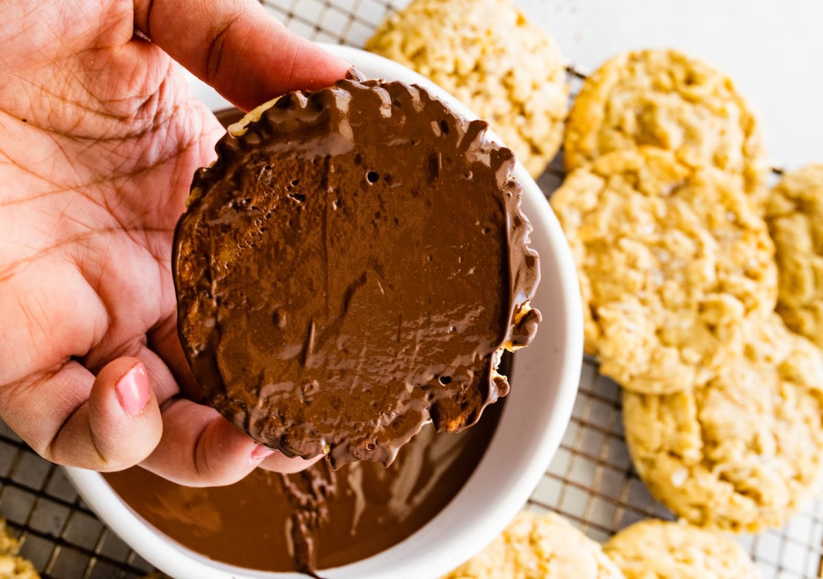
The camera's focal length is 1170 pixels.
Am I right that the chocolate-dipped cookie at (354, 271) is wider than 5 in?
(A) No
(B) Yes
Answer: A
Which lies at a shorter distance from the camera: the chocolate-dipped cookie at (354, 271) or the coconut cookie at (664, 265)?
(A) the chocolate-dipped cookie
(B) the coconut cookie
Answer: A
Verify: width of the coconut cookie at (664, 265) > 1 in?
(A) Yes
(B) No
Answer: A
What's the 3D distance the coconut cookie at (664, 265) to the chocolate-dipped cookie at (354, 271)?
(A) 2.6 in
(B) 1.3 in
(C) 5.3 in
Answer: C
